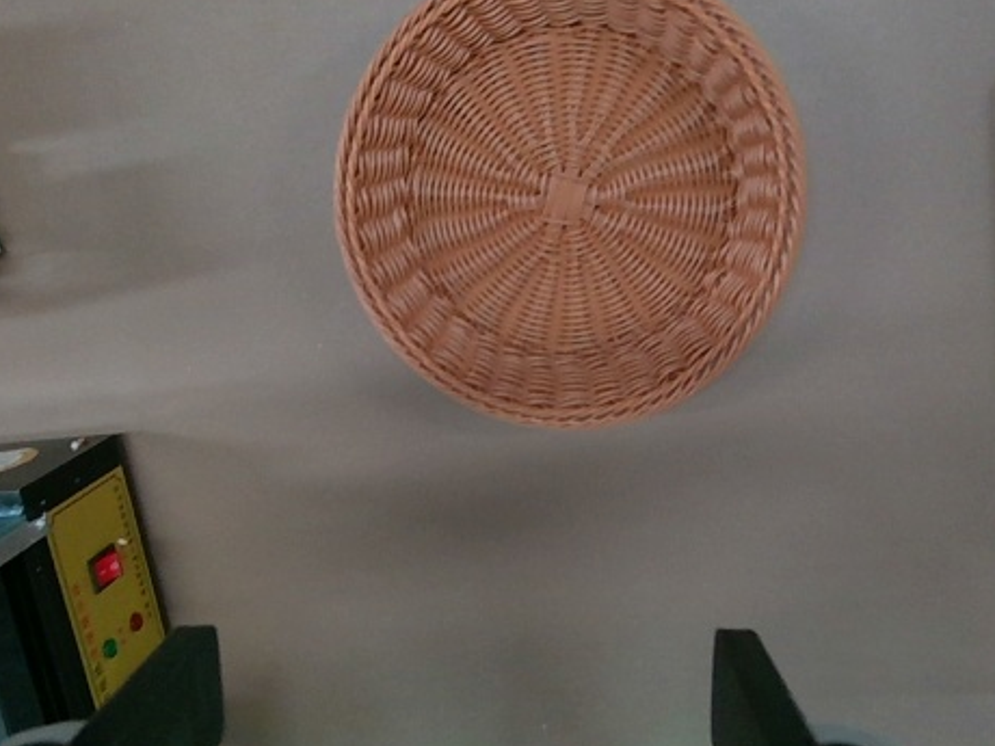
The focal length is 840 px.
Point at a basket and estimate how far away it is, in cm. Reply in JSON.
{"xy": [407, 305], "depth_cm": 56.8}
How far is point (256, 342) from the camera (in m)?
0.619
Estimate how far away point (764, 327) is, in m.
0.585
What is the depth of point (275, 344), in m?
0.618
